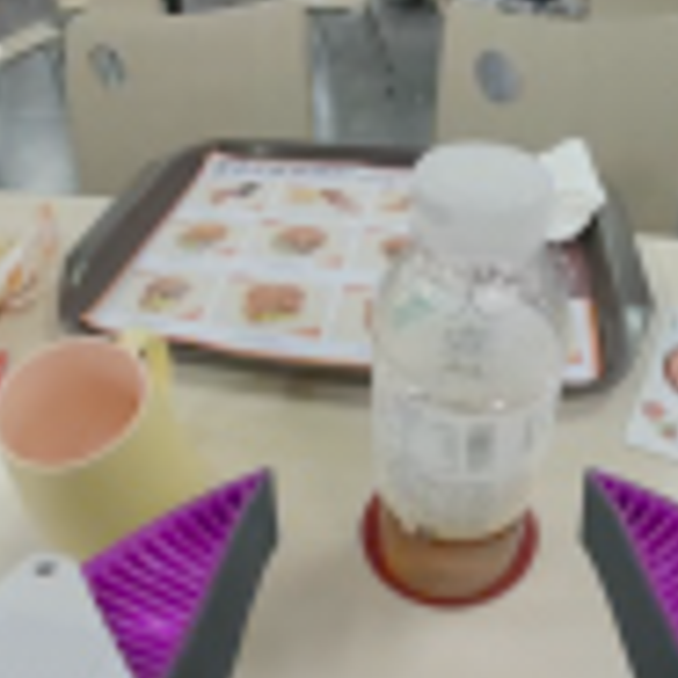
<question>depth of pixel [120, 397]
I need it in centimetres. Return JSON.</question>
<answer>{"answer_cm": 32}</answer>
<question>Am I right that pixel [513, 273] is closer to the camera than pixel [608, 382], or not? Return JSON.</question>
<answer>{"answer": true}</answer>
<question>How far would I have to move to get from pixel [134, 324] to pixel [120, 397] in a straight line, in centimetres? Return JSON.</question>
<answer>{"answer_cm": 14}</answer>
<question>Is pixel [134, 324] less than 20 centimetres from the camera? Return JSON.</question>
<answer>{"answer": false}</answer>
<question>Can you see whether pixel [433, 528] or pixel [339, 207] is farther from the camera? Return JSON.</question>
<answer>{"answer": "pixel [339, 207]"}</answer>
